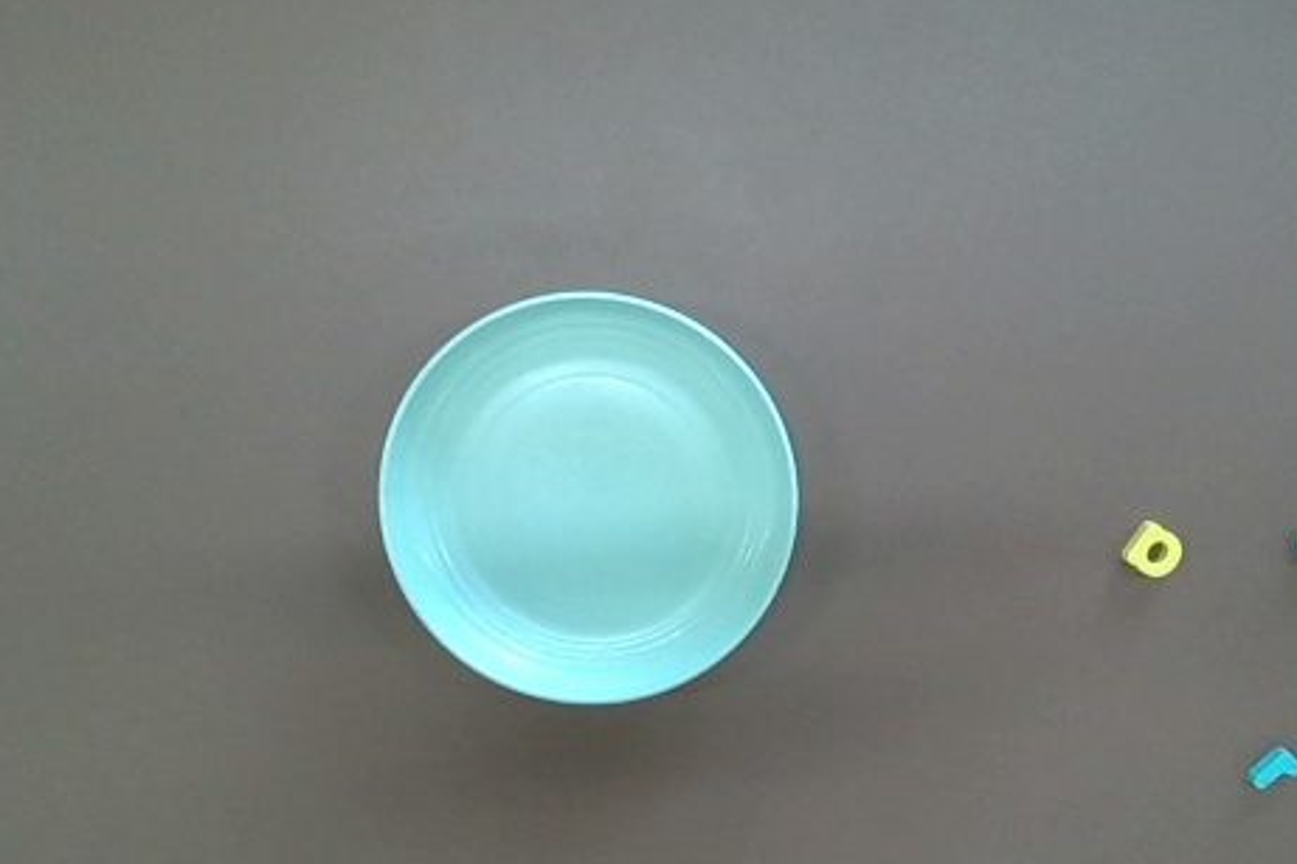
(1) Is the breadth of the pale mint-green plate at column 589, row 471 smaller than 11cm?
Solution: No
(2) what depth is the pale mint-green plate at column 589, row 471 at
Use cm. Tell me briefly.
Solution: Approximately 53.3cm.
